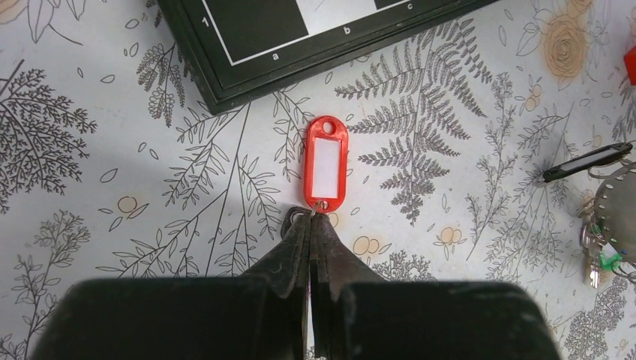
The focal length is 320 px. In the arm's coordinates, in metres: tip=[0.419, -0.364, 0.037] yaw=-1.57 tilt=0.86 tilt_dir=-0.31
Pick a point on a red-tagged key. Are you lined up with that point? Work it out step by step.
Red-tagged key: pixel (328, 135)
Going straight down, the gripper lands at: (302, 217)
Offset right in the image ≈ 0.011 m
Offset up in the image ≈ 0.042 m
Image right, in the arm's axes = (cos(yaw), sin(yaw)) = (cos(-1.57), sin(-1.57)) = (0.001, -1.000)
Image up, in the arm's axes = (-sin(yaw), cos(yaw)) = (1.000, 0.001)
Move = offset right × image right + offset up × image up = 0.011 × (0.001, -1.000) + 0.042 × (1.000, 0.001) = (0.042, -0.011) m
New position = tip + move = (0.419, -0.364) + (0.042, -0.011) = (0.461, -0.375) m
Distance to move = √(0.042² + (-0.011)²) = 0.043 m
Lined up (within 0.02 m)? 0.043 ≥ 0.02, so no
